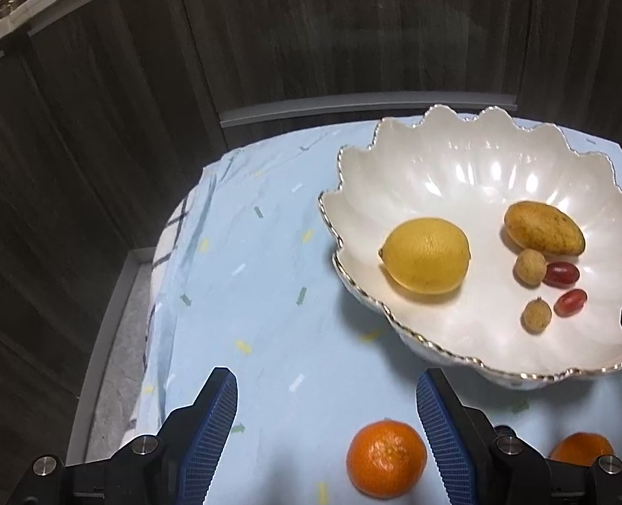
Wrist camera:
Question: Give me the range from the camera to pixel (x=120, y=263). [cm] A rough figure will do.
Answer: 90 centimeters

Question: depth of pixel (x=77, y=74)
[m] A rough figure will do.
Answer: 0.55 meters

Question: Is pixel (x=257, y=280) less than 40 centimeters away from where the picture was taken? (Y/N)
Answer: Y

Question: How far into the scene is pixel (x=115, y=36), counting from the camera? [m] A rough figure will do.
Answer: 0.51 meters

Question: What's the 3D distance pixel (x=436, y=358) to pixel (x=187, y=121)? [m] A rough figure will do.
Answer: 0.66 meters

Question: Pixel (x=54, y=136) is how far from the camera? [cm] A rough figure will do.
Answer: 63 centimeters

